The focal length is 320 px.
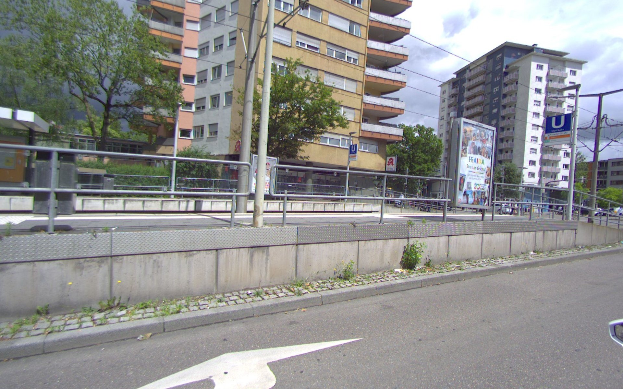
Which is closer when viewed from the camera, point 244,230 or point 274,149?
point 244,230

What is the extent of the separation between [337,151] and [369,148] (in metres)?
4.17

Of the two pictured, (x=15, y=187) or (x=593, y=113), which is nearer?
(x=15, y=187)

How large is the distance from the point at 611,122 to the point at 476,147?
80.7ft

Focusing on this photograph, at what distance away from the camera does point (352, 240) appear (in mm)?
5449

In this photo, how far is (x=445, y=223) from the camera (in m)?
6.70

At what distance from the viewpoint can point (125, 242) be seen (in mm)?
3727

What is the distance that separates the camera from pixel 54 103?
90.0ft

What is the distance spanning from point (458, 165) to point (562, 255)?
4.12 m

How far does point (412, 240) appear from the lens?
6.17 metres

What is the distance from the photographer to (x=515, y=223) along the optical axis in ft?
26.7

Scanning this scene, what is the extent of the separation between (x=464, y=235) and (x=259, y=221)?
4.71 meters

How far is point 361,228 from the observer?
5.60 metres

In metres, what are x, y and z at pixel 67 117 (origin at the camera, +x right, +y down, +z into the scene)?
(-21.44, -6.65, 27.80)

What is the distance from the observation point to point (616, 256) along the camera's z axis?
8578mm

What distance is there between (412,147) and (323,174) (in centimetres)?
1324

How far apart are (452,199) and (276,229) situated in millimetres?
4174

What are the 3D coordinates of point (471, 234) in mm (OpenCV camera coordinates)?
(3567, 815, 7205)

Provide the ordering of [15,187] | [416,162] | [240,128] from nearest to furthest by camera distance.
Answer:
[15,187] → [240,128] → [416,162]

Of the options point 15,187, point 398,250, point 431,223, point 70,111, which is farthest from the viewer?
point 70,111

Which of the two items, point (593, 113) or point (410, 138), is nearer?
point (593, 113)

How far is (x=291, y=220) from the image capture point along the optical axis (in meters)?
5.52

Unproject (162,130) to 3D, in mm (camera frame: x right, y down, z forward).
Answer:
(-16254, -6822, 34304)
